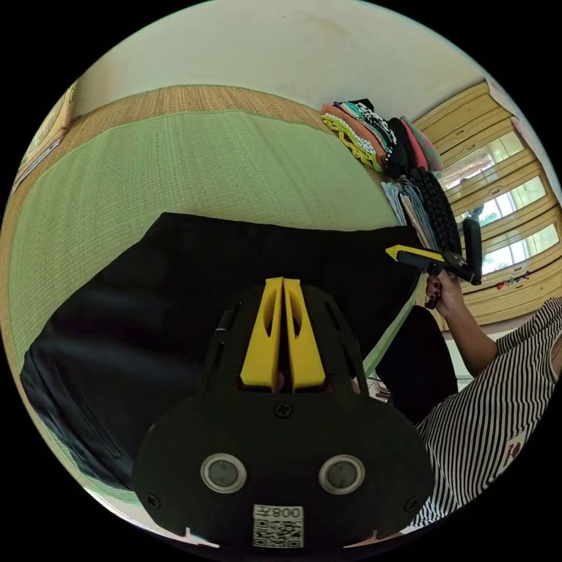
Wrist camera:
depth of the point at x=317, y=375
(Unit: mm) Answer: ~64mm.
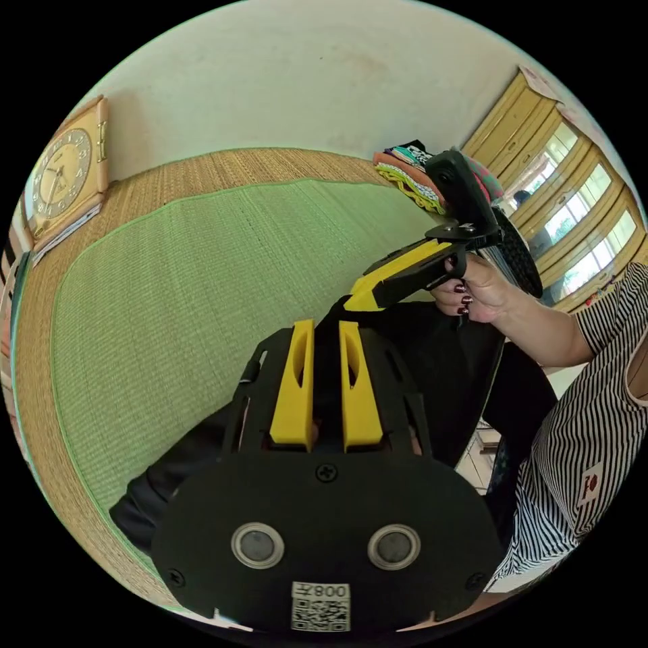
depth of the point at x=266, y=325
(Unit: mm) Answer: ~284mm.
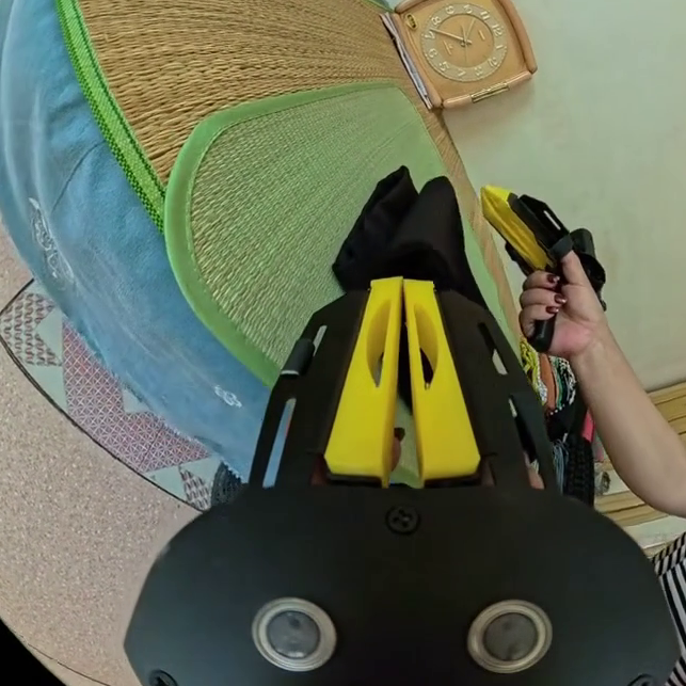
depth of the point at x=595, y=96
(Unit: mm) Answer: ~558mm.
